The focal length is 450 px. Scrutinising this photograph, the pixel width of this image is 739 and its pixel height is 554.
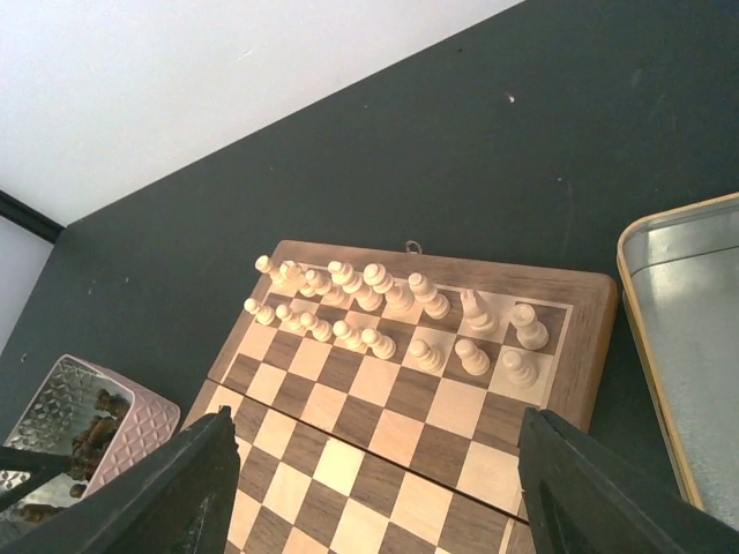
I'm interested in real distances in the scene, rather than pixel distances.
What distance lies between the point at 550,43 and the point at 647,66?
0.331ft

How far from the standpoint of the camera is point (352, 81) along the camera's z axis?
58.6 centimetres

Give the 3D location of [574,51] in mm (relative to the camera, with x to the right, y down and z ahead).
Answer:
(188, -204, 401)

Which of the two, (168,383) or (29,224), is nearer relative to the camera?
(168,383)

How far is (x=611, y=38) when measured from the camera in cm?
38.6

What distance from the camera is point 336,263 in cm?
30.0

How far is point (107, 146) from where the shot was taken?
2.284ft

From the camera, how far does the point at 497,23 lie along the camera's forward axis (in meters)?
0.479

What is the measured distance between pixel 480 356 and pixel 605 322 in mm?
71

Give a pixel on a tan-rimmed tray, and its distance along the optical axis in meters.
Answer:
(693,335), 0.246 meters

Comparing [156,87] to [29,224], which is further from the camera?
[29,224]

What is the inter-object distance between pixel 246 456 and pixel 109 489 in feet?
0.945

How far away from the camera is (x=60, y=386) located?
1.597 feet

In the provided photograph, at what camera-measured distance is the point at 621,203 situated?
305 mm

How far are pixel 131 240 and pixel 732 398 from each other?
27.38 inches

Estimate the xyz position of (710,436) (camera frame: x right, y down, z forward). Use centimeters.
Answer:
(17.1, 7.8, 22.1)

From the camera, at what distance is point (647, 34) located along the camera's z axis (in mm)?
369

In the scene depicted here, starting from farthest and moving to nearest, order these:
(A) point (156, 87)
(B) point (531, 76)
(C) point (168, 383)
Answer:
1. (A) point (156, 87)
2. (C) point (168, 383)
3. (B) point (531, 76)
